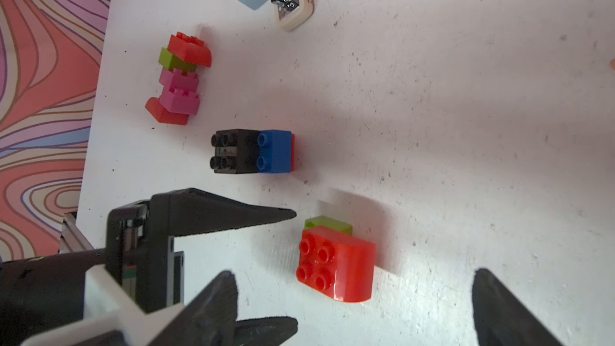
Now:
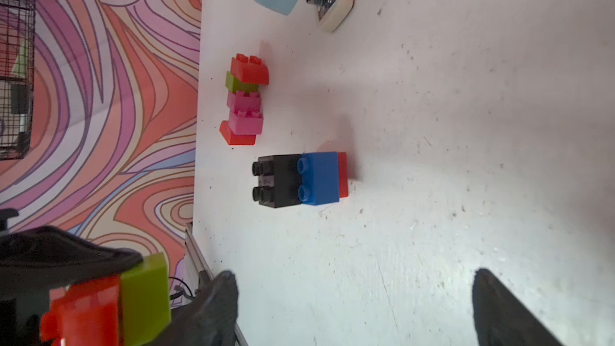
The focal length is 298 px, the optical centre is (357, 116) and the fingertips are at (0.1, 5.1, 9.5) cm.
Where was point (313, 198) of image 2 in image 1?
[269, 167]
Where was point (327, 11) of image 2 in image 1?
[288, 13]
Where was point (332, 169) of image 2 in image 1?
[286, 145]
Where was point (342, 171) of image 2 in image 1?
[293, 148]
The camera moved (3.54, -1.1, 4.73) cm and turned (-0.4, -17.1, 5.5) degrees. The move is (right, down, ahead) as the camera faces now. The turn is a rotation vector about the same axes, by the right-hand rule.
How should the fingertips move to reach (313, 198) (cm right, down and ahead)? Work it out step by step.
Match in image 1: (269, 167)
Lens distortion: small
With the camera's turn undone = (269, 167) rotated by (0.4, 17.1, -5.5) degrees = (365, 167)
Disparity in x = 365 - 313 = 52 px
Pixels from centre = 365 - 357 = 8 px
Depth = (focal length × move right - pixels from centre × move ahead) / disparity = (298 × 3.54 - 8 × 4.73) / 52 = (1054.92 - 37.84) / 52 = 1017.08 / 52 = 19.6 cm
Right of the camera ≈ -2.9 cm
Down from the camera ≈ 5.0 cm
Offset = (right, down, depth) - fingertips = (-2.9, 5.0, 19.6) - (0.1, 5.1, 9.5) = (-3.0, -0.1, 10.1) cm
Between the fingers? no
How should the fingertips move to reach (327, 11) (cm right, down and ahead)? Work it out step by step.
Match in image 1: (288, 13)
Lens distortion: small
With the camera's turn undone = (288, 13) rotated by (0.4, 17.1, -5.5) degrees = (369, 16)
Disparity in x = 369 - 327 = 42 px
Pixels from centre = 369 - 357 = 12 px
Depth = (focal length × move right - pixels from centre × move ahead) / disparity = (298 × 3.54 - 12 × 4.73) / 42 = (1054.92 - 56.76) / 42 = 998.16 / 42 = 23.8 cm
Right of the camera ≈ -2.3 cm
Down from the camera ≈ -7.9 cm
Offset = (right, down, depth) - fingertips = (-2.3, -7.9, 23.8) - (0.1, 5.1, 9.5) = (-2.4, -13.0, 14.3) cm
Between the fingers? no
